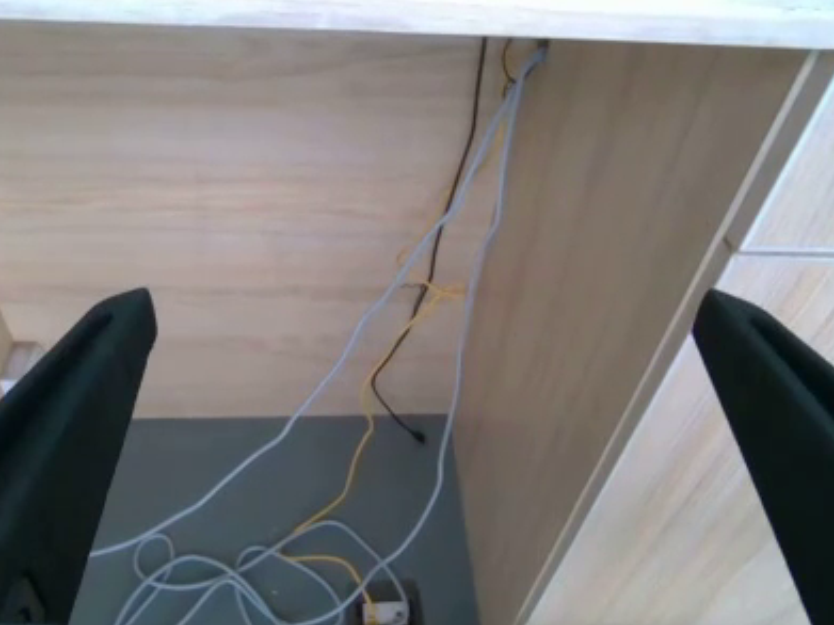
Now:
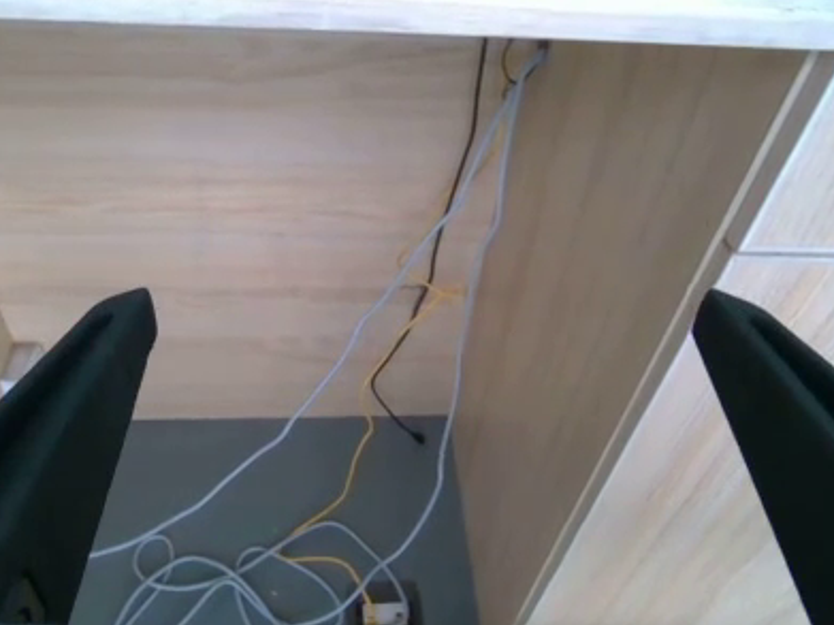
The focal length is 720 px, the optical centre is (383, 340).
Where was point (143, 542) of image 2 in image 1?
[144, 541]
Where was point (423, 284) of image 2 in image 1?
[423, 283]
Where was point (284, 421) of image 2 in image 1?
[285, 420]
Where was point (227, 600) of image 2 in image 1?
[227, 599]
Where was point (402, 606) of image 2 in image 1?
[402, 605]
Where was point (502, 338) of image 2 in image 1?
[502, 337]
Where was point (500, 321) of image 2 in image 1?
[500, 320]
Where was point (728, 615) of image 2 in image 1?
[728, 614]
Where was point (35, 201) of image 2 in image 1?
[34, 200]
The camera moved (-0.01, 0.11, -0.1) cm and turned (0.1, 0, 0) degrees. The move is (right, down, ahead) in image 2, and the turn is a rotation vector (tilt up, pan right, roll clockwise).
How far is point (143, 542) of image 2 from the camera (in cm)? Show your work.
Same point in image 1: (144, 541)
Lens distortion: small
Corrected for the turn = (144, 541) rotated by (-0.1, 0, 0) degrees = (144, 542)
Disparity in x = 144 - 143 = 1 px, too small to triangulate
Depth by eye ≈ 123.6 cm
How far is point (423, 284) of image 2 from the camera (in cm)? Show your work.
Same point in image 1: (423, 283)
Lens distortion: small
Corrected for the turn = (423, 283) rotated by (-0.1, 0, 0) degrees = (423, 284)
Disparity in x = 423 - 423 = 0 px, too small to triangulate
Depth by eye ≈ 116.9 cm
